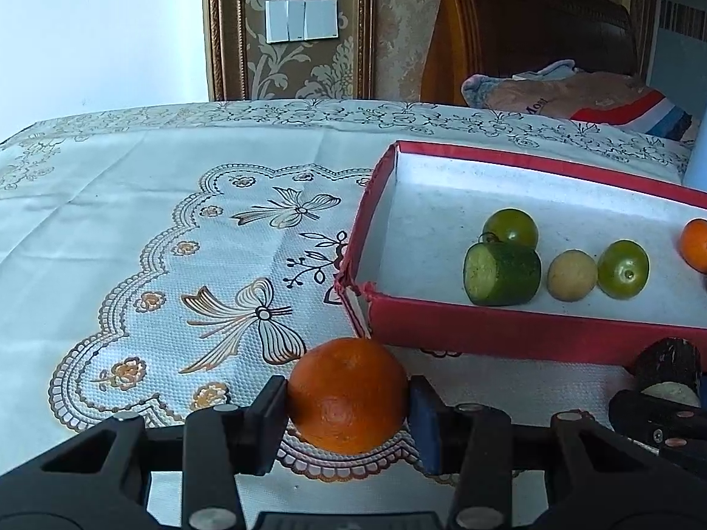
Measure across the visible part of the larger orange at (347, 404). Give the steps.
Actual size ≈ 3.8 cm
Endpoints: (347, 338), (347, 454)
Size in the image = 454 − 338 = 116 px
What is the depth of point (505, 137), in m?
0.475
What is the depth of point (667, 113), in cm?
141.5
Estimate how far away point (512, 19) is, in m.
1.168
